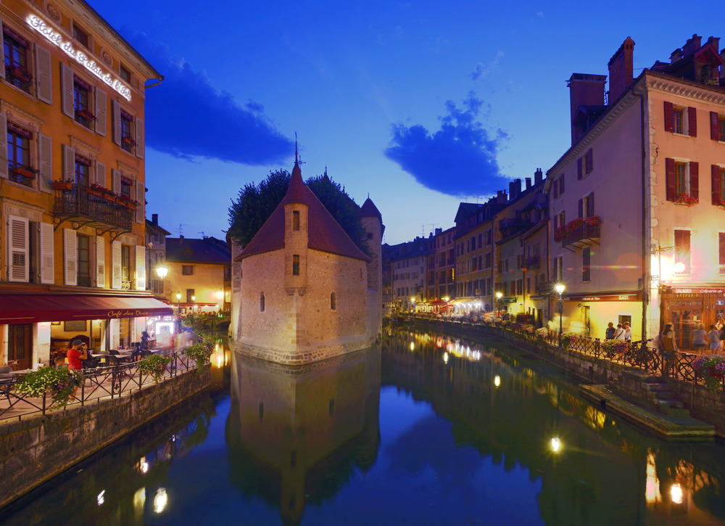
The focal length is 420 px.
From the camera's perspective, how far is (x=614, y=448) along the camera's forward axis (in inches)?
444

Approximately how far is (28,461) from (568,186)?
26944mm

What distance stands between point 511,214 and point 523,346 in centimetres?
1840

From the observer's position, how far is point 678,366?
12422mm

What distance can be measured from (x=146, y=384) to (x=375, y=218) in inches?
1192

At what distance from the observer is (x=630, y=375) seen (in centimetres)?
1405

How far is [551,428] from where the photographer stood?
516 inches

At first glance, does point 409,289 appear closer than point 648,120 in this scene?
No

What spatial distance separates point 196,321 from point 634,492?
3949 centimetres

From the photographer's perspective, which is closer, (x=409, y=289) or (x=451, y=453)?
(x=451, y=453)

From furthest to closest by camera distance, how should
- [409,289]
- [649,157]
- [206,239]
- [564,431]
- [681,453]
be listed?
1. [409,289]
2. [206,239]
3. [649,157]
4. [564,431]
5. [681,453]

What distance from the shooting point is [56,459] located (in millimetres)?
8852

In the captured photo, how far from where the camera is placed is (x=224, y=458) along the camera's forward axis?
35.8 ft

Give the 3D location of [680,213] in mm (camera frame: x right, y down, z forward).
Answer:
(13112, -2033, 17375)

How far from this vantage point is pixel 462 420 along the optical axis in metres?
14.2

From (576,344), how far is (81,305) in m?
20.5

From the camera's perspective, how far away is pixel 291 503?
875cm

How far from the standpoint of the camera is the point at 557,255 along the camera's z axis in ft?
87.9

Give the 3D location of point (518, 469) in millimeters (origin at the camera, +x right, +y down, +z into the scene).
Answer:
(3819, 5033, 10297)

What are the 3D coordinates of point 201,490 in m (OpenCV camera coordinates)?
(-3.50, 4.94, 9.17)

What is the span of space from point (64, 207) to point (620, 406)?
63.0 feet

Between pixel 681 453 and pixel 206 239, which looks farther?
pixel 206 239

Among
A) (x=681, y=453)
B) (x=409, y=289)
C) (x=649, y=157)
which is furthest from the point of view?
(x=409, y=289)
